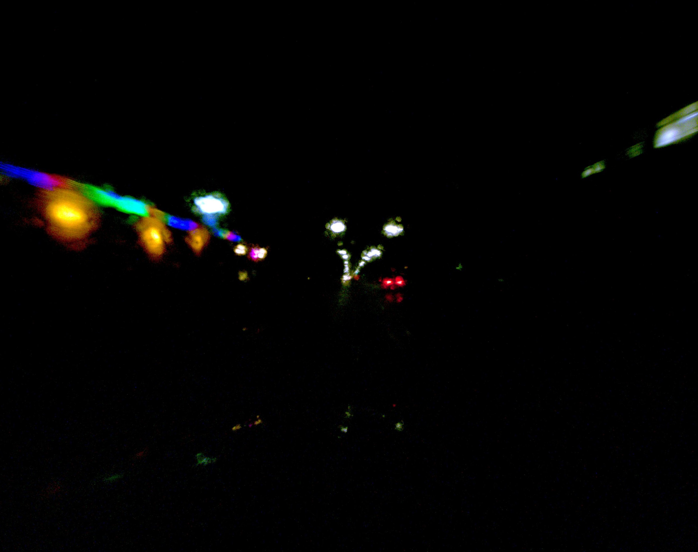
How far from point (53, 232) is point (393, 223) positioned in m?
30.2

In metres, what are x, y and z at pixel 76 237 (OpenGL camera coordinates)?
(-10.49, 1.57, -9.39)

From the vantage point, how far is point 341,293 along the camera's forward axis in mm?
24202

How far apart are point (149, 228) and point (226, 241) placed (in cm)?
700

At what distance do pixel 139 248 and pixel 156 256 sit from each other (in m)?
0.94

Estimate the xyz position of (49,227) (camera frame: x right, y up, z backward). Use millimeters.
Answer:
(-10485, 1781, -8556)

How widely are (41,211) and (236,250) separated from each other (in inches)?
390

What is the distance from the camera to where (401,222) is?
109ft

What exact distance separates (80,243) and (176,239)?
571 cm

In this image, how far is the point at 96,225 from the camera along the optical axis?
10.3 meters

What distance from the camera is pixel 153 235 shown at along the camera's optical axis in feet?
42.8

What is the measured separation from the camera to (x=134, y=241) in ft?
39.7

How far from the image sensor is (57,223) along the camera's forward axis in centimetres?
878

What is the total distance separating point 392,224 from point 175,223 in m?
25.2

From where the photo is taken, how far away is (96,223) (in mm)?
10094

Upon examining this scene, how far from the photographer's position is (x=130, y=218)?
11.7 m

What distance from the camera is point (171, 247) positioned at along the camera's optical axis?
47.7 ft

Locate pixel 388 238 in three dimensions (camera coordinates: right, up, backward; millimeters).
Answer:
(9980, 10682, -64585)
